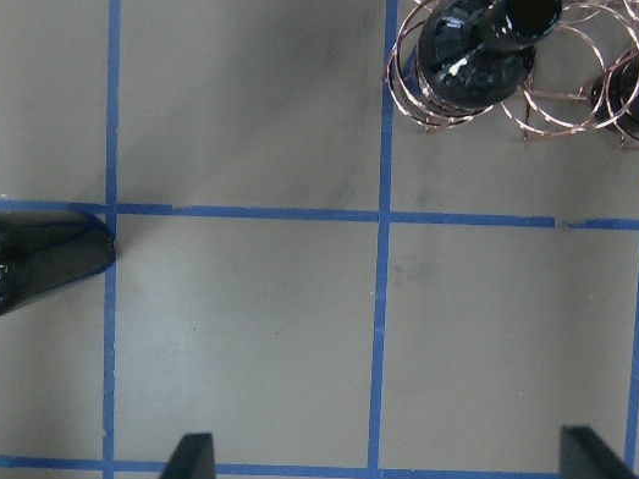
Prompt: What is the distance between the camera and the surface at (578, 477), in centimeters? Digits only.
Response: 13.2

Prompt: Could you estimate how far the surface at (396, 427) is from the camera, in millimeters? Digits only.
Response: 522

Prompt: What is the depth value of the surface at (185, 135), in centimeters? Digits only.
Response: 50.6

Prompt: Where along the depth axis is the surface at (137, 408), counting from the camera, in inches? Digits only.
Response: 20.9

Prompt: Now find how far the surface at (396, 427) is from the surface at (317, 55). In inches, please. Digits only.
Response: 13.5

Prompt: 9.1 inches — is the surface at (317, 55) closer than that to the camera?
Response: No.

